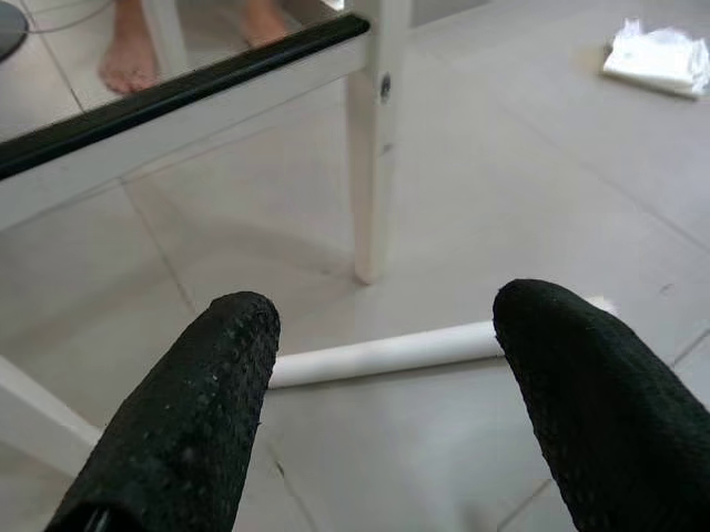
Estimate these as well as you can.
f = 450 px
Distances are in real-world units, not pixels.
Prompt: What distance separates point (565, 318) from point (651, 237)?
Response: 64.5 cm

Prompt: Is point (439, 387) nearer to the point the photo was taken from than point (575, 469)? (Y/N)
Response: N

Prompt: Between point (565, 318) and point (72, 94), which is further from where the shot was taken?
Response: point (72, 94)

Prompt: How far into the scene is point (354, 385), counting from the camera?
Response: 47.6 cm

